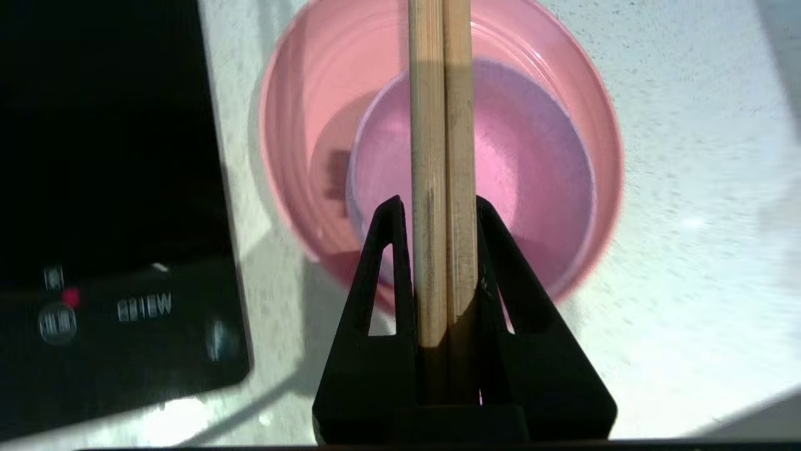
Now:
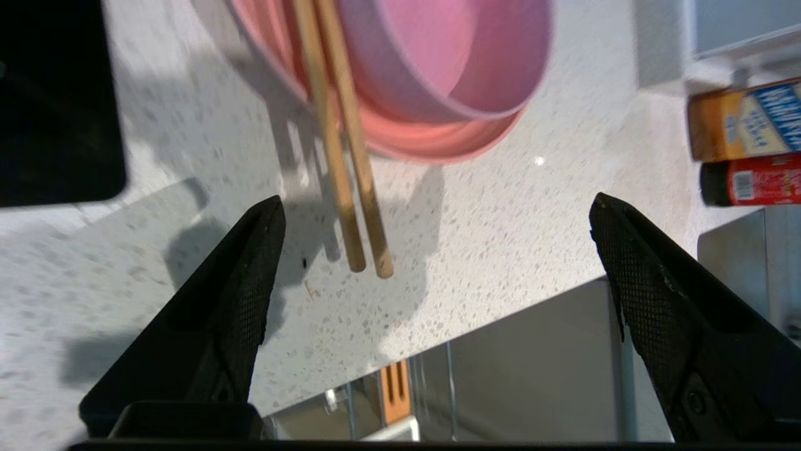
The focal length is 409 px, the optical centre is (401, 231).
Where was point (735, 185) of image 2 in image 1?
out of view
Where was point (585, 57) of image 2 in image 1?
[713, 131]
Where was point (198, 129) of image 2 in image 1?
[302, 306]
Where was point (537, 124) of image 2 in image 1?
[653, 224]
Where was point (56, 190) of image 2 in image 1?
[203, 376]
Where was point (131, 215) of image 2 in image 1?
[255, 386]
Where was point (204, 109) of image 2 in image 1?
[306, 289]
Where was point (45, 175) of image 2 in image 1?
[197, 366]
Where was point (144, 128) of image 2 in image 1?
[262, 314]
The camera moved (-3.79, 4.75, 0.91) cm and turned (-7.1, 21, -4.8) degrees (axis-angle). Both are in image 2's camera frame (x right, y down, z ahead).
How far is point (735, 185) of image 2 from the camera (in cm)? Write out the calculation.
Match in image 1: out of view, so can't triangulate
Estimated depth: about 48.1 cm
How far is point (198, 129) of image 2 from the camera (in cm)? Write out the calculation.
Match in image 1: (302, 306)
Lens distortion: small
Without the rotation = (302, 306) rotated by (7.1, -21, 4.8) degrees = (117, 246)
Parallax in y = 246 - 129 = 117 px
Pixels from centre = 246 - 231 = 15 px
Depth = (focal length * move down - pixels from centre * move ahead) / parallax = (409 * 4.75 - 15 * 0.91) / 117 = (1942.75 - 13.65) / 117 = 1929.1 / 117 = 16.5 cm
